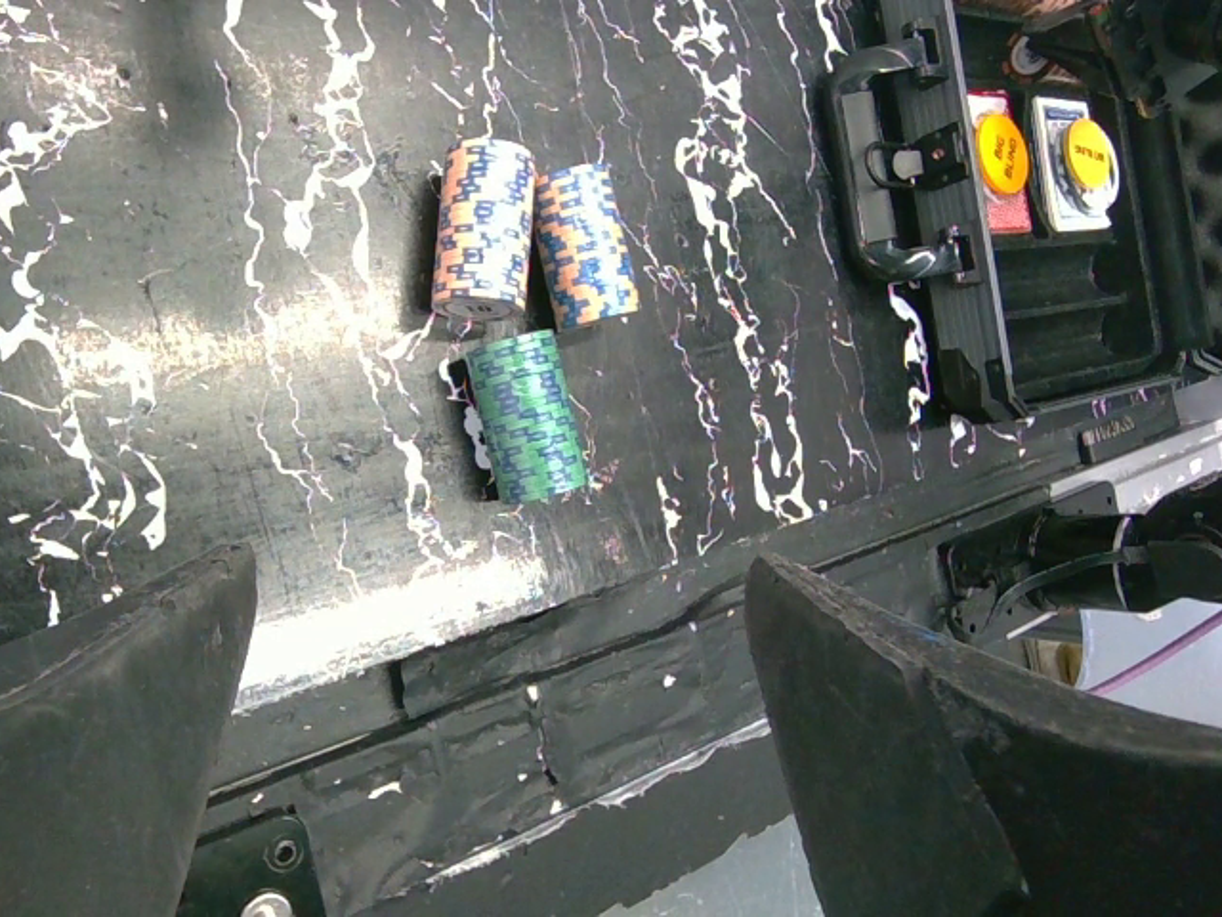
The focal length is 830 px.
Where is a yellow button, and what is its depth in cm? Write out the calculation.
Position in the image: (1005, 157)
Edges: (995, 113), (1011, 195)
Apparent span = sqrt((1011 - 995)**2 + (195 - 113)**2) = 84 px
Real span ~ 5.1 cm
Depth = focal length * real span / apparent span = 830 * 5.1 / 84 = 50.4 cm
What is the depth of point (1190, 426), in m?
0.690
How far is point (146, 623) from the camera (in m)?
0.106
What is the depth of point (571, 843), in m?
0.378
